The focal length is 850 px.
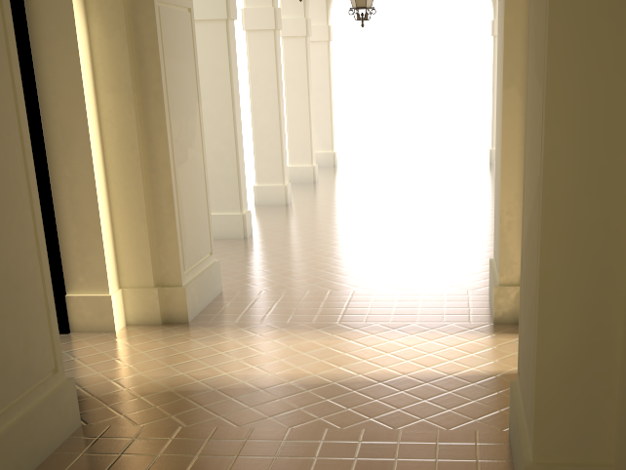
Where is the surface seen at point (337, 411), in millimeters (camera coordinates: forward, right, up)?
(7058, 204, -1481)

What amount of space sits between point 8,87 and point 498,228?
5.32m

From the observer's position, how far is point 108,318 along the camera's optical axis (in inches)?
382

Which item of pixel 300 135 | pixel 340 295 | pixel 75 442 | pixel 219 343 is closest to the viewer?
pixel 75 442

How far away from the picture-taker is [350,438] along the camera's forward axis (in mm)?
6509

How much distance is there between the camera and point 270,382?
7.85m

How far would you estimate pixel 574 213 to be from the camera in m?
4.70

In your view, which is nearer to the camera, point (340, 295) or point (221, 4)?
point (340, 295)

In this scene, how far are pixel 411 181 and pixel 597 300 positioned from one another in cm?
1739

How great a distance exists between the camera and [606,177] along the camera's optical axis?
464cm

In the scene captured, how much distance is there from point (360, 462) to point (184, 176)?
5.06m

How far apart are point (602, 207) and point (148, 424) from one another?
4.13 m

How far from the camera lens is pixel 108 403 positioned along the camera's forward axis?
7.54 m

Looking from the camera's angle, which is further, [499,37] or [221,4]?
[221,4]

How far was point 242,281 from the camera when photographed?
11935mm

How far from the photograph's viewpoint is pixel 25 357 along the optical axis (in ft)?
20.8

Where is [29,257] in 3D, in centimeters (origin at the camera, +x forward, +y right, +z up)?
(650, -208, -18)

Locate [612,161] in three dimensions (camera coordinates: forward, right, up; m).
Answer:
(4.62, 1.62, 0.40)

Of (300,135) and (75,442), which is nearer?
(75,442)

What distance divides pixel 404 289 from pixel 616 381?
20.7ft

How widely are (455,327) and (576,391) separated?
4.45 meters

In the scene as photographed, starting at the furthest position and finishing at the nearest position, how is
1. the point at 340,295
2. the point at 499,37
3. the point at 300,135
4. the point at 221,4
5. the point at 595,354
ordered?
the point at 300,135 > the point at 221,4 > the point at 340,295 > the point at 499,37 > the point at 595,354

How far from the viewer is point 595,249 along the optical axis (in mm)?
4715
